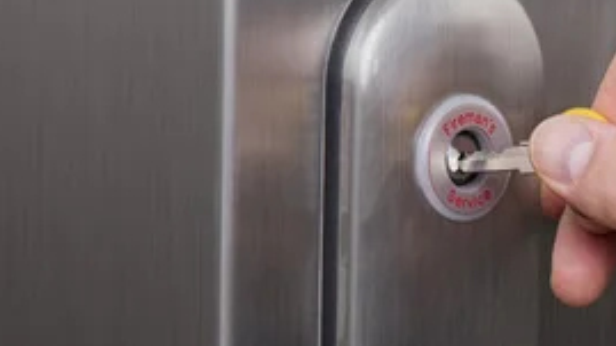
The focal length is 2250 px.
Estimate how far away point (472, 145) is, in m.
0.668
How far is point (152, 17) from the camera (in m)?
0.617
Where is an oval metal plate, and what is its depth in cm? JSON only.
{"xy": [427, 264], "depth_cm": 65.6}
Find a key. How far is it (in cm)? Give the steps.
Pixel: (507, 154)
Edges: (452, 173), (603, 118)
Size in the image = √((603 - 452)² + (173 - 118)²) = 161 px
Actual size ≈ 4.8 cm
Depth = focal length · actual size / size in the image = 2250 · 4.8 / 161 = 67.1 cm
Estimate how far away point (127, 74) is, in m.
0.626
